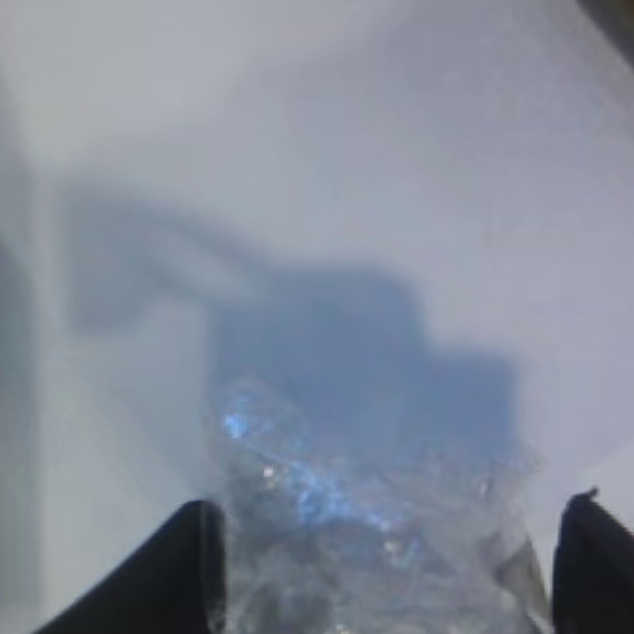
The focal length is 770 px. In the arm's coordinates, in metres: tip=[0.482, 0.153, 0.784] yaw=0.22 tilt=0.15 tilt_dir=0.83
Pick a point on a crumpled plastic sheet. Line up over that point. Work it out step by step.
Crumpled plastic sheet: pixel (375, 614)
Where the gripper would land: (388, 545)
Gap right in the image: about -0.003 m
Gap up in the image: about -0.009 m
Image right, in the arm's axes = (cos(yaw), sin(yaw)) = (cos(0.22), sin(0.22)) = (0.976, 0.218)
Image up, in the arm's axes = (-sin(yaw), cos(yaw)) = (-0.218, 0.976)
Move = gap right * image right + gap up * image up = -0.003 * (0.976, 0.218) + (-0.009) * (-0.218, 0.976) = (-0.001, -0.009) m
Target = tip + move = (0.482, 0.153) + (-0.001, -0.009) = (0.481, 0.144) m
Distance to move = sqrt((-0.001)^2 + (-0.009)^2) = 0.009 m
Lined up to begin with (within 0.02 m)? 0.009 < 0.02, so yes
